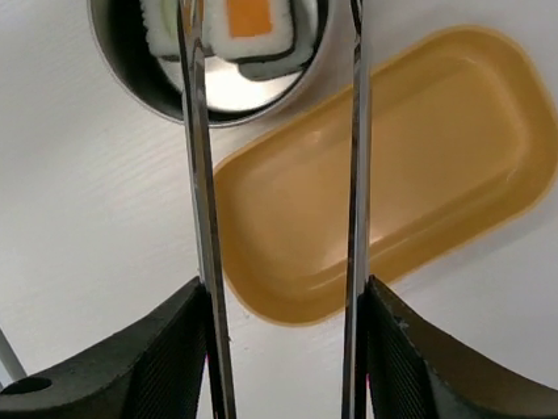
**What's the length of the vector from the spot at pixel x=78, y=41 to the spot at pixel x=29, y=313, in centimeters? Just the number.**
17.6

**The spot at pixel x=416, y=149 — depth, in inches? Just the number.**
11.5

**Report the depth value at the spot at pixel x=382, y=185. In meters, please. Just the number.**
0.298

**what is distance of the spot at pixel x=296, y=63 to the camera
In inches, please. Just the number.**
10.3

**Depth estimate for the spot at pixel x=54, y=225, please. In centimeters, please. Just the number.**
32.7

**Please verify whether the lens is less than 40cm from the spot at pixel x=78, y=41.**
Yes

